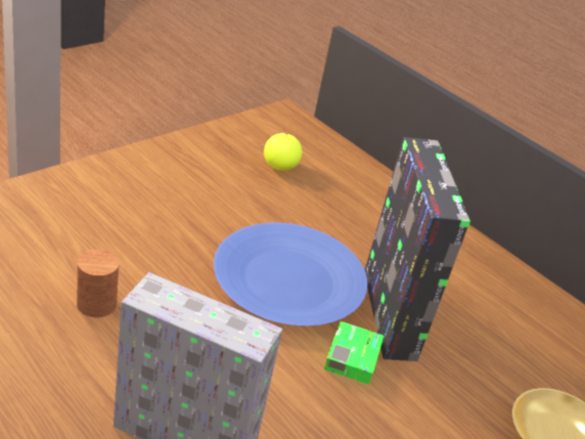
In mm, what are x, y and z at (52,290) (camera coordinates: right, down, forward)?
(-361, 106, 1252)

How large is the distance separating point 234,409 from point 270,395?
8.01 inches

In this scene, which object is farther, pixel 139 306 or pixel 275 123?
pixel 275 123

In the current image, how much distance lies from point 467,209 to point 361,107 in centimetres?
33.6

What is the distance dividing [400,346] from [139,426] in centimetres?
40.8

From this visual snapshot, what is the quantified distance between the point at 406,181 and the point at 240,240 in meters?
0.323

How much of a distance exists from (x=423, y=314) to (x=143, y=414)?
42.4 centimetres

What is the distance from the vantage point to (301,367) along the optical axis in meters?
1.213

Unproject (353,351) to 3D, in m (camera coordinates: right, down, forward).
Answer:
(0.089, 0.193, 1.221)

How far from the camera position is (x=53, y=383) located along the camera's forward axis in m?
1.112

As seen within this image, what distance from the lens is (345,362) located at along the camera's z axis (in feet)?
3.936

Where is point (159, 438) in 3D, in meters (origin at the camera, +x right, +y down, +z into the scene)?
(-0.168, 0.275, 1.047)

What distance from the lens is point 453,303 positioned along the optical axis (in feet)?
4.557

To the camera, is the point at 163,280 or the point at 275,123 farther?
the point at 275,123

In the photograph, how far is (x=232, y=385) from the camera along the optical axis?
37.09 inches

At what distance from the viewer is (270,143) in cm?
158.8

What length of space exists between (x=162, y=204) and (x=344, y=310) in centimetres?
39.2

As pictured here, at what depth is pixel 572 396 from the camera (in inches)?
48.06

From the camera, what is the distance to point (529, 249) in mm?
1636

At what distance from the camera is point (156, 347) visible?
95.9 cm
